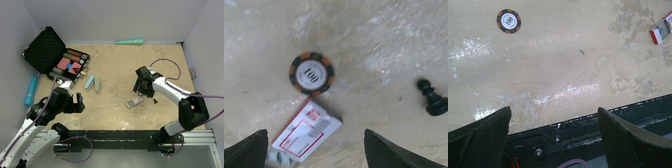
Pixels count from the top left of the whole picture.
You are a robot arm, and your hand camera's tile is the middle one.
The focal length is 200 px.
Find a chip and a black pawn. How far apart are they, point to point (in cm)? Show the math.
Chip: at (311, 74), depth ≈ 17.6 cm
Black pawn: at (433, 98), depth ≈ 17.2 cm
Difference in the image plane ≈ 10.8 cm
Depth difference = 17.6 - 17.2 = 0.4 cm
Straight-line distance = √(difference in the image plane² + depth difference²) = √(10.8² + 0.4²) = 10.8 cm
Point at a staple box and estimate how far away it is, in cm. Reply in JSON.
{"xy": [307, 128], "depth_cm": 19.4}
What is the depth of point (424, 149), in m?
0.215
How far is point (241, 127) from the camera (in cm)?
21.2
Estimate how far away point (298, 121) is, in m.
0.192
